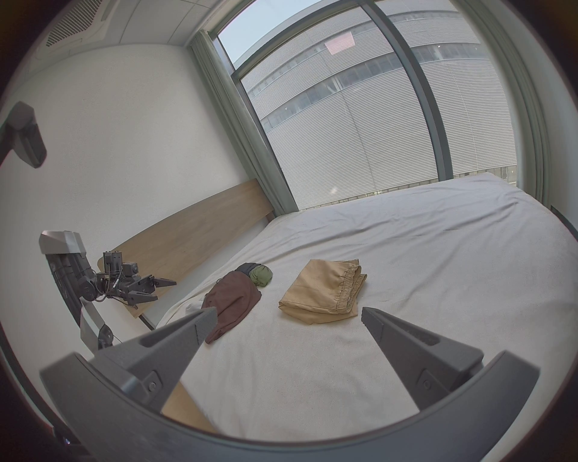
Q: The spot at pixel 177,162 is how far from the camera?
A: Approximately 39.7 in.
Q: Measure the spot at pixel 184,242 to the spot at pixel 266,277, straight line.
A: approx 26.7 in
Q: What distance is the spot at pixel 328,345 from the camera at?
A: Around 12.8 in.
